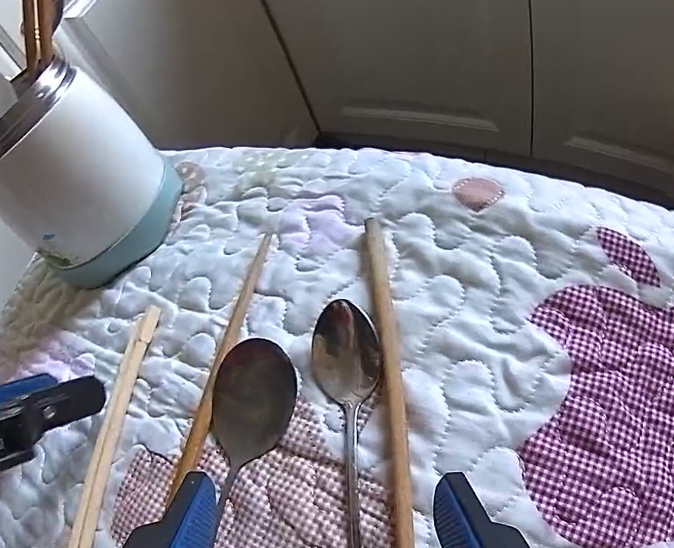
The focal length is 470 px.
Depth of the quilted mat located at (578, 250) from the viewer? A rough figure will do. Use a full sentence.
The quilted mat located at (578, 250) appears at a camera distance of 192 mm.

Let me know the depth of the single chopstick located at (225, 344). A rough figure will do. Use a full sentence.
The single chopstick located at (225, 344) sits 214 mm from the camera.

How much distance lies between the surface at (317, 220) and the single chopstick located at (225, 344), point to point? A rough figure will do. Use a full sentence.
The real-world distance between the surface at (317, 220) and the single chopstick located at (225, 344) is approximately 80 mm.

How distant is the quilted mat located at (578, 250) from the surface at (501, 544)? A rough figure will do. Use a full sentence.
The direct distance between the surface at (501, 544) and the quilted mat located at (578, 250) works out to 152 mm.

